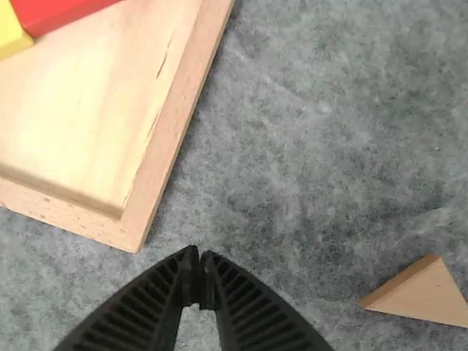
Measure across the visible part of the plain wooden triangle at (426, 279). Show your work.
Real size ≈ 2.4 cm
Opposite edges: (419, 318), (431, 255)
Size in the image = √((431 - 419)² + (318 - 255)²) = 64 px
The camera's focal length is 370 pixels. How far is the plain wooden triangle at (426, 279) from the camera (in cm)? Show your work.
Distance from the camera = focal length · real size / size in the image = 370 · 2.4 / 64 = 13.9 cm
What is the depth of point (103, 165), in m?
0.14
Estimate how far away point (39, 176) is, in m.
0.14
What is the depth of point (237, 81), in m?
0.14
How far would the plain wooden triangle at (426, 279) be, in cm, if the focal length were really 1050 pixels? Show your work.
Distance from the camera = focal length · real size / size in the image = 1050 · 2.4 / 64 = 39.4 cm
